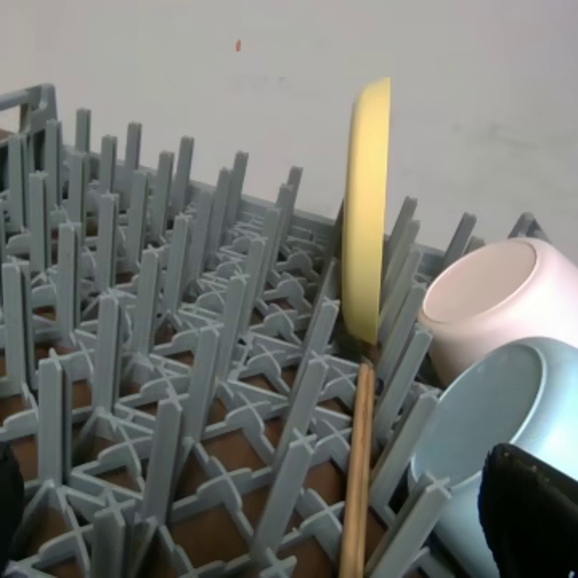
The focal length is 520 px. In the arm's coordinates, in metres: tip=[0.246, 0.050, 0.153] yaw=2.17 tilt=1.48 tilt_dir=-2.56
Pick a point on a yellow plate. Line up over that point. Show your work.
Yellow plate: at (371, 114)
Where the gripper would land: below the picture
Error right in the picture ≈ 0.067 m
Error up in the picture ≈ 0.234 m
Picture right, in the arm's axes = (cos(yaw), sin(yaw)) = (cos(2.17), sin(2.17)) = (-0.564, 0.826)
Picture up, in the arm's axes = (-sin(yaw), cos(yaw)) = (-0.826, -0.564)
Move = error right · picture right + error up · picture up = 0.067 · (-0.564, 0.826) + 0.234 · (-0.826, -0.564) = (-0.231, -0.077) m
Goal = tip + move = (0.246, 0.050) + (-0.231, -0.077) = (0.015, -0.027) m
Length of the move = √((-0.231)² + (-0.077)²) = 0.243 m
Lined up before moving (within 0.02 m)? 0.243 ≥ 0.02, so no
